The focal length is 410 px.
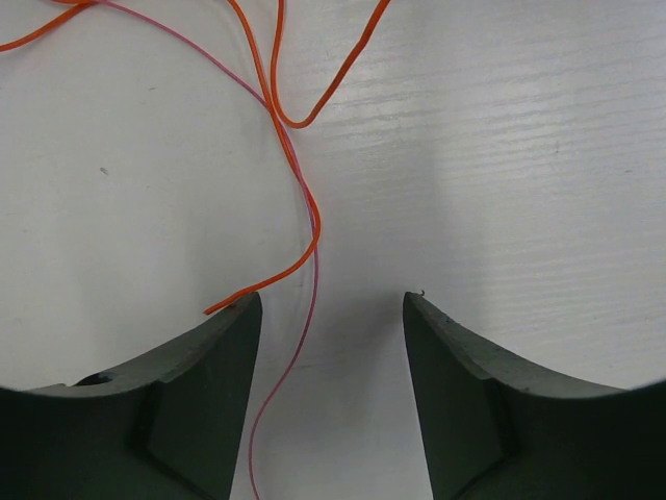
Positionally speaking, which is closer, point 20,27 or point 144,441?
point 144,441

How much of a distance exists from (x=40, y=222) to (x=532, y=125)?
0.182m

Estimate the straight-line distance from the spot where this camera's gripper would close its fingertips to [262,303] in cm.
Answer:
2.2

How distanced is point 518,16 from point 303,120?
0.242ft

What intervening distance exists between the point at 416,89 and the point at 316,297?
79mm

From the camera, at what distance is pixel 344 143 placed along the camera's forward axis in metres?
0.137

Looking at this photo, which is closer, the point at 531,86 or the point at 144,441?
the point at 144,441

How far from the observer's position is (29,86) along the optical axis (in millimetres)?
147

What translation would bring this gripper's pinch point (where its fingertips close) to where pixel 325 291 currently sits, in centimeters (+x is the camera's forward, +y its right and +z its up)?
(0.0, 0.2, 0.6)

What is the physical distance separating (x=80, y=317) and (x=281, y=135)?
0.358ft

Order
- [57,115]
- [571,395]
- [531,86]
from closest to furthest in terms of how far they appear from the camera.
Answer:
[571,395]
[531,86]
[57,115]

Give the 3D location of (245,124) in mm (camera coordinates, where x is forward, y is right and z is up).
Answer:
(139, -27, 46)

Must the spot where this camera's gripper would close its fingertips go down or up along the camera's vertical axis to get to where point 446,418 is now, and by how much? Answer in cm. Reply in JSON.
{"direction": "down", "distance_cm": 1.9}

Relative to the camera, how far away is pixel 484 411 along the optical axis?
69mm

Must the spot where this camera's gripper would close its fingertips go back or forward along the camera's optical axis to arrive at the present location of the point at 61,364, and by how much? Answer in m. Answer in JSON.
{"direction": "forward", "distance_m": 0.022}

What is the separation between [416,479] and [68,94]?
197 millimetres

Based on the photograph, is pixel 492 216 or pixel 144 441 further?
pixel 492 216

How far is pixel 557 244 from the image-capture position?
137mm

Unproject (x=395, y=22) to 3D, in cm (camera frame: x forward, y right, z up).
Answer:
(12.6, 2.3, 7.4)

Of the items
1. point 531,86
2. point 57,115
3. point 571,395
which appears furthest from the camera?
point 57,115

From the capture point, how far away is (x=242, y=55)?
13.4cm

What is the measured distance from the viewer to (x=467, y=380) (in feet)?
0.255

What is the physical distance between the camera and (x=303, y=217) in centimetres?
14.4

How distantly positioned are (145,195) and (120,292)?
40mm

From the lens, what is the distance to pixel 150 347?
0.540 feet

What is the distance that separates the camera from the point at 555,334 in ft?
0.476

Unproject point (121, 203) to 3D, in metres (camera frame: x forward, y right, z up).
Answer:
(0.152, -0.075, 0.021)
